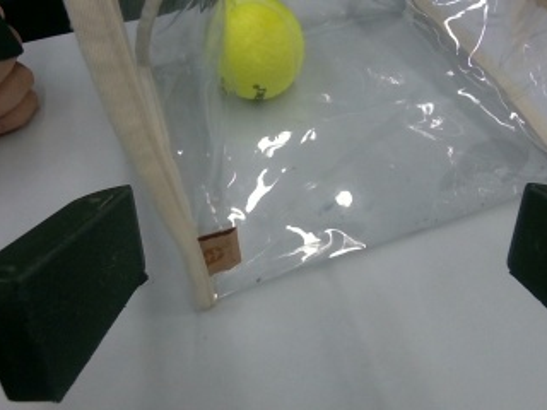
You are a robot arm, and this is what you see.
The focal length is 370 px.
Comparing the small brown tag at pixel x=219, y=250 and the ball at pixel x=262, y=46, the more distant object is the ball.
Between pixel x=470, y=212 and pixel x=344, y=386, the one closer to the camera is pixel x=344, y=386.
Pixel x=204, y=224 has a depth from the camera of 23.0 centimetres.
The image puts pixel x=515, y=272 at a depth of 8.4 centimetres.
